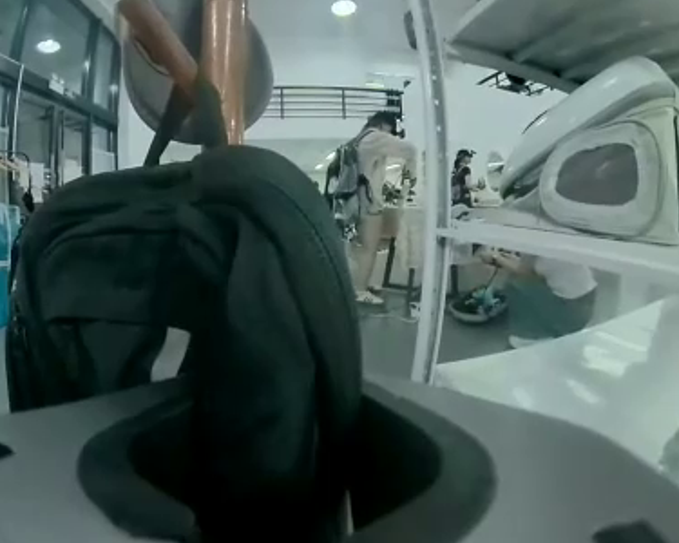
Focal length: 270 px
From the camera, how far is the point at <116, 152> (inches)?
Estimated at 147 in.
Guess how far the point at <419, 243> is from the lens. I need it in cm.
Approximately 182 cm.
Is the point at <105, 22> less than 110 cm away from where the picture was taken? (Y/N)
N
